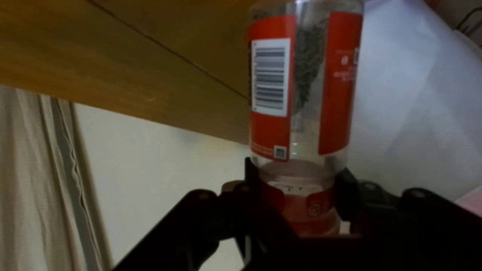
> What's the distance from my viewpoint to the barcode near column 270, row 50, in centimeters?
In this image, the depth of the barcode near column 270, row 50 is roughly 11.9 centimeters.
> From this vantage point, how far off is the bottle, in centimeters?
From the lens, the bottle is about 11.1 centimeters away.
> The length of the barcode near column 270, row 50 is what, in centimeters?
At full length, the barcode near column 270, row 50 measures close to 3.3 centimeters.
